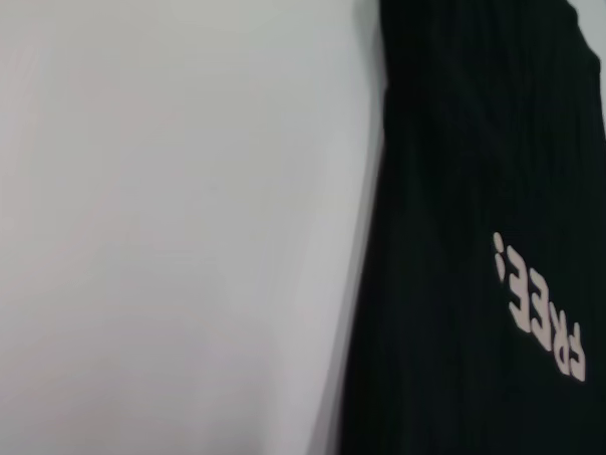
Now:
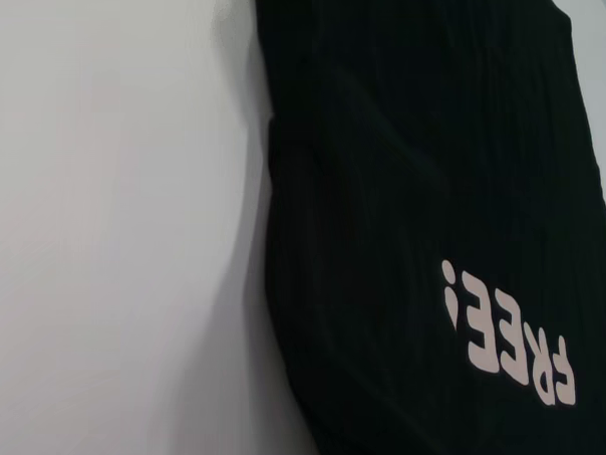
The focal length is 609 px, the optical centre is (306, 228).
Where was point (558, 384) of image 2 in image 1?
[572, 360]
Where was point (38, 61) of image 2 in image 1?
[258, 12]
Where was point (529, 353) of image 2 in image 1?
[552, 327]
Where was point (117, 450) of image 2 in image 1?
[297, 290]
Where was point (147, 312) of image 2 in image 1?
[313, 205]
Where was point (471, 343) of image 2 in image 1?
[511, 302]
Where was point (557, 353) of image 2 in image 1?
[573, 335]
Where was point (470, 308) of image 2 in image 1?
[512, 276]
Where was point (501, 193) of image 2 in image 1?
[538, 192]
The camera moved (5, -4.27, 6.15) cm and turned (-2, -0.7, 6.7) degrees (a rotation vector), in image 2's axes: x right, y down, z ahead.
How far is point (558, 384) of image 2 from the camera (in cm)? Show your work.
Same point in image 1: (572, 360)
Lens distortion: small
Without the rotation = (572, 360) rotated by (2, 0.7, -6.7) degrees = (592, 306)
Shift in y = 306 - 384 = -78 px
Pixels from centre = 306 - 228 = 78 px
Depth = (focal length * move down - pixels from centre * move ahead) / shift = (609 * (-4.27) - 78 * 6.15) / (-78) = (-2600.43 - 479.7) / (-78) = -3080.13 / (-78) = 39.5 cm
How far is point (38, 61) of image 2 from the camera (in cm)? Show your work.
Same point in image 1: (258, 12)
Lens distortion: small
Without the rotation = (258, 12) rotated by (2, 0.7, -6.7) degrees = (238, -5)
Shift in x = 238 - 38 = 200 px
Pixels from centre = 238 - 306 = -68 px
Depth = (focal length * move right - pixels from centre * move ahead) / shift = (609 * 5 - (-68) * 6.15) / 200 = (3045 - (-418.2)) / 200 = 3463.2 / 200 = 17.3 cm
